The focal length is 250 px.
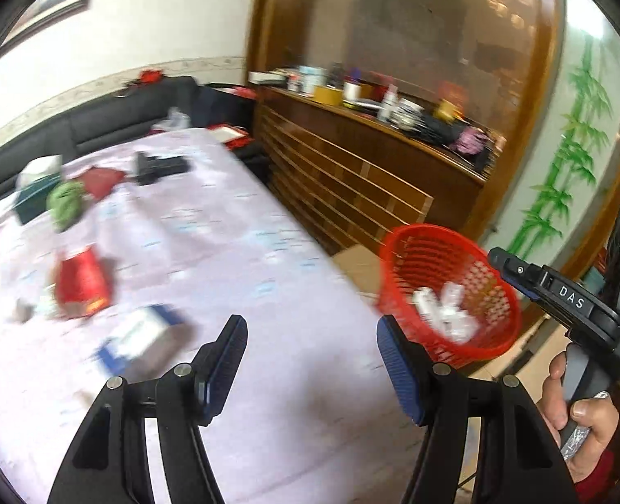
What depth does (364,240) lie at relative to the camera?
0.783 metres

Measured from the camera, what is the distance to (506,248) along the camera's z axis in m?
0.535

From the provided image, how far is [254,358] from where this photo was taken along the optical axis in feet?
0.658

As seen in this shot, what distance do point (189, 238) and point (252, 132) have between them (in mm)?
1157

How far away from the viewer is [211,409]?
0.203 ft

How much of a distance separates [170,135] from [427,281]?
0.699 metres

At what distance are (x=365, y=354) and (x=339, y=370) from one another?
0.031m

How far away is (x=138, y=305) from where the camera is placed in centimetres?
21.4

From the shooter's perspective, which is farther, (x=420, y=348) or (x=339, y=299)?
(x=339, y=299)

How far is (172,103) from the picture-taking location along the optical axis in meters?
1.091

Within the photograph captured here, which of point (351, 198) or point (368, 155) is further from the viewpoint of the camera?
point (351, 198)

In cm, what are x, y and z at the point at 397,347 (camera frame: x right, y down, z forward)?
(3.3, 3.6, 8.5)

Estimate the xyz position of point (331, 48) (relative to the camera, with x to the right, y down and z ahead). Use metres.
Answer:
(0.095, -0.932, 0.869)

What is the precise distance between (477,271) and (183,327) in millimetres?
388

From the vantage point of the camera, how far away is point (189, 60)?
3.704 feet

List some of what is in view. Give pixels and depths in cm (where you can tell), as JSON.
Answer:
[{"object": "round red plastic mesh basket", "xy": [449, 296]}, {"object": "table", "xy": [253, 276], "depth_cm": 26.7}, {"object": "pale floral-clothed worktop", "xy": [241, 243], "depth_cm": 30.1}, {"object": "brown wooden slatted cabinet", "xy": [347, 178], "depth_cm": 73.6}]

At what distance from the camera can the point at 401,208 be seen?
0.633m

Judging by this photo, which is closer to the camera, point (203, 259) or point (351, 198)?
point (203, 259)
